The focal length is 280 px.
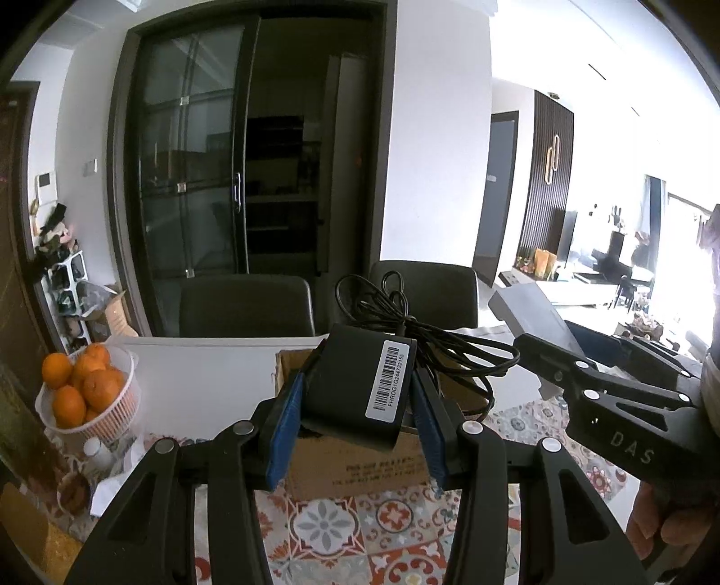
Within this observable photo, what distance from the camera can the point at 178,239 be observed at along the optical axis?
1.317 meters

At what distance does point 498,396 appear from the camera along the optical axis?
1.612ft

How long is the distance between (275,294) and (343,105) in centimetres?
123.5

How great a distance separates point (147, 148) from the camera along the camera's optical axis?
40.12 inches

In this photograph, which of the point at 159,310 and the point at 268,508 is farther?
the point at 159,310

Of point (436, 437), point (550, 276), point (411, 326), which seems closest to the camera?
point (436, 437)

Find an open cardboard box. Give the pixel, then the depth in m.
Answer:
(351, 468), 0.264 m

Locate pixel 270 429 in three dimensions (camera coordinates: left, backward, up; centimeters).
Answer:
(2.7, -7.7, -3.9)

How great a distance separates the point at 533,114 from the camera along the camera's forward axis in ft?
5.965

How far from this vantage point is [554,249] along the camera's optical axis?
2.522 meters

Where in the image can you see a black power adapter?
[356,387]

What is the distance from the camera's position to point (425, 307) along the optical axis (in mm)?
856

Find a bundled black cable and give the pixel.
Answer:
(405, 315)

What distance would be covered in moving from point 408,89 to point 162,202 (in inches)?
57.08

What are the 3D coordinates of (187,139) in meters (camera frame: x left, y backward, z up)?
(0.901, -1.071, 0.889)

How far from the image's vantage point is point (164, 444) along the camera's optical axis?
0.062 metres

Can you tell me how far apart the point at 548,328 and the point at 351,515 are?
1.047 feet

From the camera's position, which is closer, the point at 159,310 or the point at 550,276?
the point at 159,310

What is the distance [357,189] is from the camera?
147.9 cm

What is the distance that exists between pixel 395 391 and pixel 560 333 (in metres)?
0.119
